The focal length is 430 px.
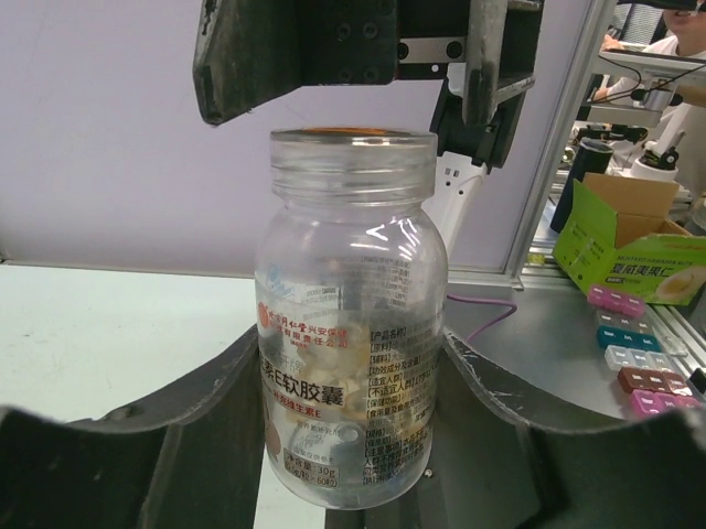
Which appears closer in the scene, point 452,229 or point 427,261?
point 427,261

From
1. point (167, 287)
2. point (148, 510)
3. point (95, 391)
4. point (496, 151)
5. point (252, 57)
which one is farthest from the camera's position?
point (167, 287)

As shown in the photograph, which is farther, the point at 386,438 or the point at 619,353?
the point at 619,353

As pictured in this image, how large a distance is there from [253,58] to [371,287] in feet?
0.244

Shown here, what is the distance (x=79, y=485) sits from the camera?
0.046 meters

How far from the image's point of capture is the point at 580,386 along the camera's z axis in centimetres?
64.6

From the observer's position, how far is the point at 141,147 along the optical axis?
2.366 feet

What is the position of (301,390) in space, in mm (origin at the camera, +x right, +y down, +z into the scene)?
(-14, 32, 111)

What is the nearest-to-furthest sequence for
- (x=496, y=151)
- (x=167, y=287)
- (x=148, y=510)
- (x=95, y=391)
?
(x=148, y=510) → (x=496, y=151) → (x=95, y=391) → (x=167, y=287)

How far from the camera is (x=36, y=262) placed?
82.6cm

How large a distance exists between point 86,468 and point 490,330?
739mm

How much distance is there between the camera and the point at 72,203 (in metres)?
0.774

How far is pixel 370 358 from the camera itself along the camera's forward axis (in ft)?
0.350

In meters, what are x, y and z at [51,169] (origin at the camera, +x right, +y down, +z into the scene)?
(-0.529, -0.172, 0.738)

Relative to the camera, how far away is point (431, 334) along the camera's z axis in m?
0.116

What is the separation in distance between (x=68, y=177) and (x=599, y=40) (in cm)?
89.8

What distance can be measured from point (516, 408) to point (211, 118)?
0.095m

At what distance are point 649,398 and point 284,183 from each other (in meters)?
0.699

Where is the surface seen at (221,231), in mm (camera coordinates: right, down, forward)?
(-256, -68, 811)

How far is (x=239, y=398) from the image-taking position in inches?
4.00

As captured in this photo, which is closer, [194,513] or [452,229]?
[194,513]

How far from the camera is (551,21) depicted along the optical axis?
642 mm

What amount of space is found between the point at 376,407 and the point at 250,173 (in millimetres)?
697
